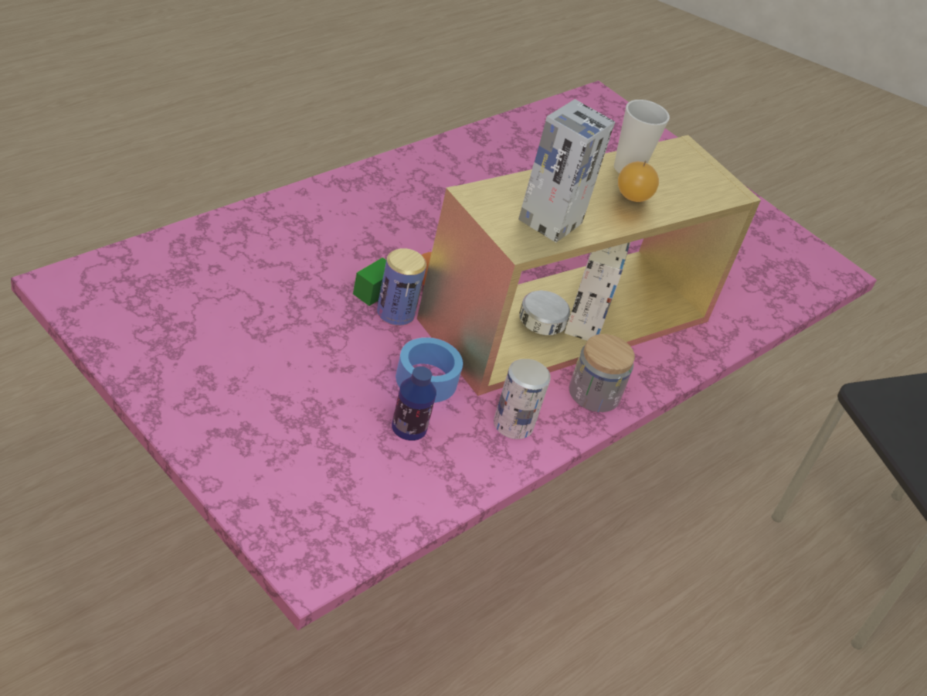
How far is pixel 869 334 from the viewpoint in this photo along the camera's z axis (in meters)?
3.809

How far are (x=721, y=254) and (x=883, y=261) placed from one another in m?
2.125

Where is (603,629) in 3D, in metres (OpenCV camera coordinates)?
(0.315, 0.632, 2.823)

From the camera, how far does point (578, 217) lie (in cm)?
193.6

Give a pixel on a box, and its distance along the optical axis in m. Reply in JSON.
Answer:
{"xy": [596, 291], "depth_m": 2.099}

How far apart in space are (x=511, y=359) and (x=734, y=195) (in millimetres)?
466

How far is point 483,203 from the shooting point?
1.956 metres

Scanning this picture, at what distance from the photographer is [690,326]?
227.8 cm

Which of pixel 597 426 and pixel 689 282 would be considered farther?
pixel 689 282

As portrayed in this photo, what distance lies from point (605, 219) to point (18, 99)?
2.505 metres

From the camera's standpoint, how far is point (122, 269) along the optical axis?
2.100 metres

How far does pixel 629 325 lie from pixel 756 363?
148.9cm

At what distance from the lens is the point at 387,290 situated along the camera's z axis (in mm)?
2084

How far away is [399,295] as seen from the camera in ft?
6.817

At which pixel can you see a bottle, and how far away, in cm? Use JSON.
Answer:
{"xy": [414, 405], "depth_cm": 189.1}

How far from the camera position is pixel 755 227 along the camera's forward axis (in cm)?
255.4

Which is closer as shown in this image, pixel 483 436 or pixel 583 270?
pixel 483 436

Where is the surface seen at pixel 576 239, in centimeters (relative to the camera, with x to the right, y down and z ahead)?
(17.4, -16.7, 193.4)

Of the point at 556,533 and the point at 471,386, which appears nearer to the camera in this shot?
the point at 471,386
